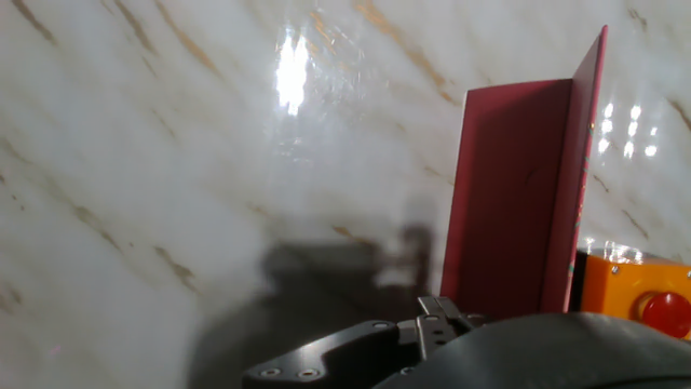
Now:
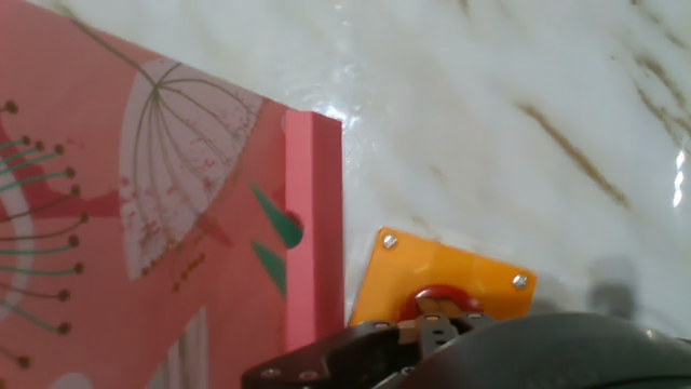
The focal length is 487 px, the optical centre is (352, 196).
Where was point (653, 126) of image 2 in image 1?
out of view
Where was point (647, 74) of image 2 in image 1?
out of view
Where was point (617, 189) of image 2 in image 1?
out of view
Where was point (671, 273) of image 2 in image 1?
out of view
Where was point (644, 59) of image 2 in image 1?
out of view
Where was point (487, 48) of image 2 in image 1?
[652, 61]
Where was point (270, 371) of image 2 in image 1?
on the gripper
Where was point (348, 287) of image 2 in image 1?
hidden
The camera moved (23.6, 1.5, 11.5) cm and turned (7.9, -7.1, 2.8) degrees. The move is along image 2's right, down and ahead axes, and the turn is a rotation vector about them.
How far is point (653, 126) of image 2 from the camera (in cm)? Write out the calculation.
Match in image 1: out of view, so can't triangulate
Depth ≈ 29.9 cm
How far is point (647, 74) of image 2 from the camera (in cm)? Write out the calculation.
Match in image 1: out of view, so can't triangulate
Depth ≈ 30.0 cm
